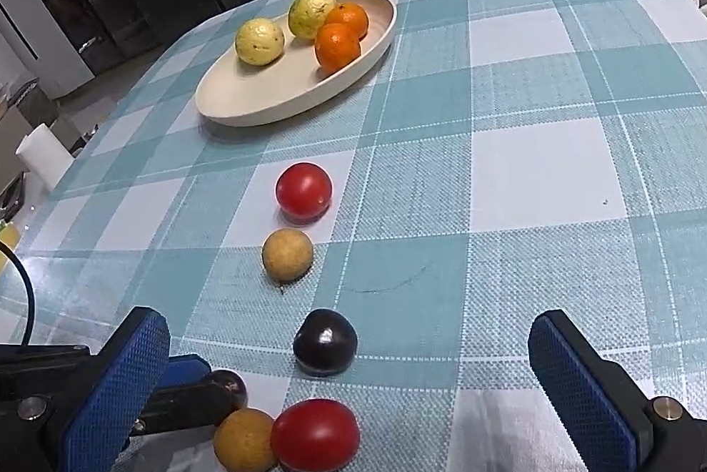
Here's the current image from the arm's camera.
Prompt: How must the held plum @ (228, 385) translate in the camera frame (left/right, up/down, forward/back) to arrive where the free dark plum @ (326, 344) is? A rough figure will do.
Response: right 4 cm; up 2 cm; back 1 cm

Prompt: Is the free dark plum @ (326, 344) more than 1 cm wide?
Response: yes

